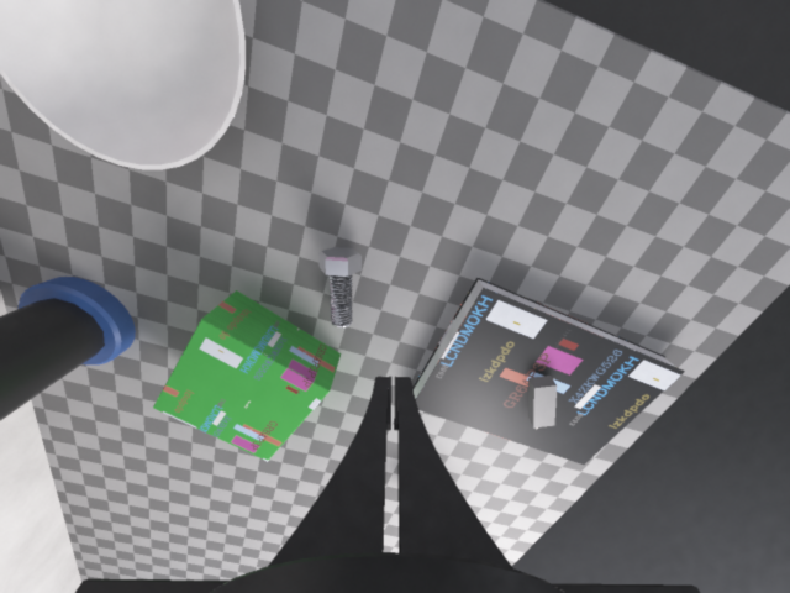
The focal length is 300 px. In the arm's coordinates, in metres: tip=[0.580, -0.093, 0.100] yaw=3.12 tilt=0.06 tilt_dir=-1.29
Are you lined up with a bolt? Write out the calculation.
Bolt: pixel (340, 284)
Going straight down, the gripper lands at: (397, 267)
Offset right in the image ≈ -0.048 m
Offset up in the image ≈ -0.007 m
Image right, in the arm's axes = (cos(yaw), sin(yaw)) = (cos(3.12), sin(3.12)) = (-1.000, 0.022)
Image up, in the arm's axes = (-sin(yaw), cos(yaw)) = (-0.022, -1.000)
Move = offset right * image right + offset up * image up = -0.048 * (-1.000, 0.022) + (-0.007) * (-0.022, -1.000) = (0.048, 0.006) m
Target = tip + move = (0.580, -0.093) + (0.048, 0.006) = (0.628, -0.087) m
Distance to move = sqrt(0.048^2 + 0.006^2) = 0.048 m
Lined up (within 0.02 m)? 0.048 >= 0.02, so no
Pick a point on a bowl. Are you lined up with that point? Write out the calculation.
Bowl: pixel (127, 73)
Going straight down, the gripper lands at: (397, 267)
Offset right in the image ≈ -0.189 m
Offset up in the image ≈ 0.140 m
Image right, in the arm's axes = (cos(yaw), sin(yaw)) = (cos(3.12), sin(3.12)) = (-1.000, 0.022)
Image up, in the arm's axes = (-sin(yaw), cos(yaw)) = (-0.022, -1.000)
Move = offset right * image right + offset up * image up = -0.189 * (-1.000, 0.022) + 0.140 * (-0.022, -1.000) = (0.186, -0.144) m
Target = tip + move = (0.580, -0.093) + (0.186, -0.144) = (0.766, -0.237) m
Distance to move = sqrt(0.186^2 + (-0.144)^2) = 0.235 m
Lined up (within 0.02 m)? 0.235 >= 0.02, so no
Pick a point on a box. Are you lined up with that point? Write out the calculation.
Box: pixel (248, 377)
Going straight down, the gripper lands at: (397, 267)
Offset right in the image ≈ -0.125 m
Offset up in the image ≈ -0.082 m
Image right, in the arm's axes = (cos(yaw), sin(yaw)) = (cos(3.12), sin(3.12)) = (-1.000, 0.022)
Image up, in the arm's axes = (-sin(yaw), cos(yaw)) = (-0.022, -1.000)
Move = offset right * image right + offset up * image up = -0.125 * (-1.000, 0.022) + (-0.082) * (-0.022, -1.000) = (0.127, 0.079) m
Target = tip + move = (0.580, -0.093) + (0.127, 0.079) = (0.707, -0.014) m
Distance to move = sqrt(0.127^2 + 0.079^2) = 0.150 m
Lined up (within 0.02 m)? 0.150 >= 0.02, so no
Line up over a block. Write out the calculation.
Block: pixel (542, 400)
Going straight down, the gripper lands at: (397, 267)
Offset right in the image ≈ 0.141 m
Offset up in the image ≈ -0.118 m
Image right, in the arm's axes = (cos(yaw), sin(yaw)) = (cos(3.12), sin(3.12)) = (-1.000, 0.022)
Image up, in the arm's axes = (-sin(yaw), cos(yaw)) = (-0.022, -1.000)
Move = offset right * image right + offset up * image up = 0.141 * (-1.000, 0.022) + (-0.118) * (-0.022, -1.000) = (-0.138, 0.121) m
Target = tip + move = (0.580, -0.093) + (-0.138, 0.121) = (0.442, 0.028) m
Distance to move = sqrt((-0.138)^2 + 0.121^2) = 0.184 m
Lined up already (within 0.02 m)? 0.184 >= 0.02, so no
